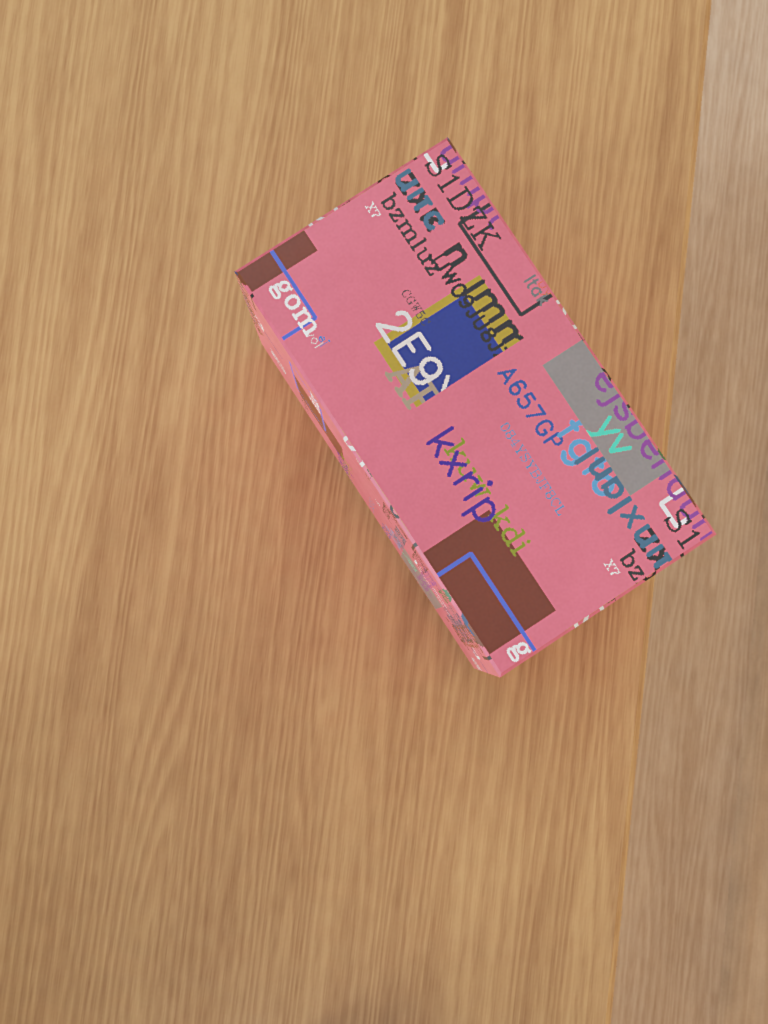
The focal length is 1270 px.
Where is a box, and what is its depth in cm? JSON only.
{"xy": [469, 410], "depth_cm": 30.3}
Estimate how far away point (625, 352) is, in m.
0.385
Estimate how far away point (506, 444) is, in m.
0.303
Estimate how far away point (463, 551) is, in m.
0.300
